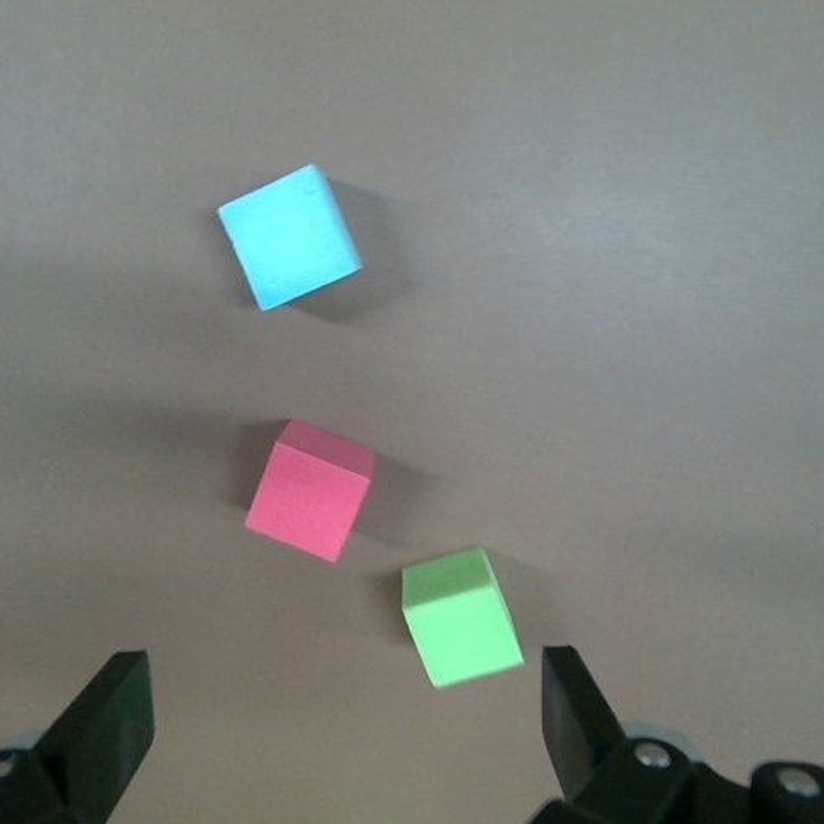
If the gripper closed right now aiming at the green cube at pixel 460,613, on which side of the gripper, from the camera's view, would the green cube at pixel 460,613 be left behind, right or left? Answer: right
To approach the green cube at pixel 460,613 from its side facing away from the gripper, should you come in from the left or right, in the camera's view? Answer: right
